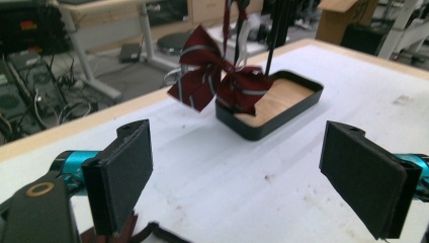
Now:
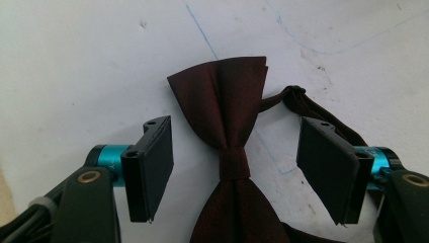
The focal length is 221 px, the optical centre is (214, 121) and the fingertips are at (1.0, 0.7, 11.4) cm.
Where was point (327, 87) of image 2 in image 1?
[182, 218]
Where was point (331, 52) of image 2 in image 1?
[185, 197]
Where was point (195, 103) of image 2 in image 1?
out of view
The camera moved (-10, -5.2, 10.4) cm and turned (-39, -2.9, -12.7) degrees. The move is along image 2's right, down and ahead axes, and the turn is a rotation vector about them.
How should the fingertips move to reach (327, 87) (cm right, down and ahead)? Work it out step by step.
Same point in image 1: (182, 218)
Lens distortion: small
Corrected for the turn = (182, 218) rotated by (39, 2.9, 12.7) degrees = (192, 54)
Disparity in x = 192 - 327 = -135 px
Pixels from centre = 192 - 214 = -22 px
Depth = (focal length × move right - pixels from centre × move ahead) / disparity = (221 × (-10) - (-22) × 10.4) / (-135) = (-2210 - (-228.8)) / (-135) = -1981.2 / (-135) = 14.7 cm
Right of the camera = (x - centre x) × depth / focal length = (327 - 214) × 14.7 / 221 = 7.5 cm
Down from the camera = (y - centre y) × depth / focal length = (87 - 121) × 14.7 / 221 = -2.3 cm
Offset = (right, down, depth) - fingertips = (7.5, -2.3, 14.7) - (1.0, 0.7, 11.4) = (6.5, -3.0, 3.3) cm
Between the fingers? no
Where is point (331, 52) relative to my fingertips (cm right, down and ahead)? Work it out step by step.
Same point in image 1: (185, 197)
Lens distortion: small
Corrected for the turn = (185, 197) rotated by (39, 2.9, 12.7) degrees = (198, 34)
Disparity in x = 198 - 331 = -133 px
Pixels from centre = 198 - 214 = -16 px
Depth = (focal length × move right - pixels from centre × move ahead) / disparity = (221 × (-10) - (-16) × 10.4) / (-133) = (-2210 - (-166.4)) / (-133) = -2043.6 / (-133) = 15.4 cm
Right of the camera ≈ 8.3 cm
Down from the camera ≈ -4.9 cm
Offset = (right, down, depth) - fingertips = (8.3, -4.9, 15.4) - (1.0, 0.7, 11.4) = (7.3, -5.6, 4.0) cm
Between the fingers? no
